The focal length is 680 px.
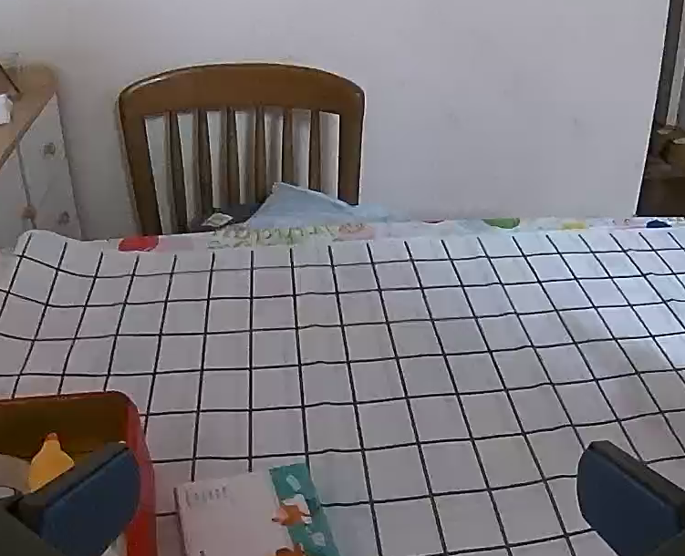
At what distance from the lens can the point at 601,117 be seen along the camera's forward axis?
143.1cm

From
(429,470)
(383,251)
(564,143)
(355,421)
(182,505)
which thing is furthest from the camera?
(564,143)

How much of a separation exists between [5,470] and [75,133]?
3.372ft

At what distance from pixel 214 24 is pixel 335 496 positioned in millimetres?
1022

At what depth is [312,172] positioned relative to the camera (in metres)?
1.263

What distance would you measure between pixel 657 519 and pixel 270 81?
45.23 inches

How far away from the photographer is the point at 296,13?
1.220 meters

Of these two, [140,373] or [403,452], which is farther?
[140,373]

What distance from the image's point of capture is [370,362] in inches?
21.09

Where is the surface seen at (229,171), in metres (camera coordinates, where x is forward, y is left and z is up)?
(1.294, 0.217, 0.204)

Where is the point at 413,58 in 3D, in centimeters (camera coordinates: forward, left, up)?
(130.1, -13.9, 43.3)

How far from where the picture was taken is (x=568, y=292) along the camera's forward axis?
0.616 metres

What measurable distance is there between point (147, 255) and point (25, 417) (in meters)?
0.284

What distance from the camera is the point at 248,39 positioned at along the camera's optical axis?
1.232 metres

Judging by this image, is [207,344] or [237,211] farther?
[237,211]

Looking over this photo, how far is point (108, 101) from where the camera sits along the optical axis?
1.244 m

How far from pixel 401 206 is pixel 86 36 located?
74.2 cm

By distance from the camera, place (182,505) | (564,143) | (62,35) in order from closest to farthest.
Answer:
(182,505), (62,35), (564,143)

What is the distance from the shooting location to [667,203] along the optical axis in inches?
96.35

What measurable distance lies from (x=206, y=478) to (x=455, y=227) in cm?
40.2

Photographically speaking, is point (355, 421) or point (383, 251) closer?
point (355, 421)

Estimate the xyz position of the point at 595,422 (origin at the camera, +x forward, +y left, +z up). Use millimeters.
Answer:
(472, -185, -106)

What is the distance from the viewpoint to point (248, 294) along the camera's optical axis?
24.10 inches
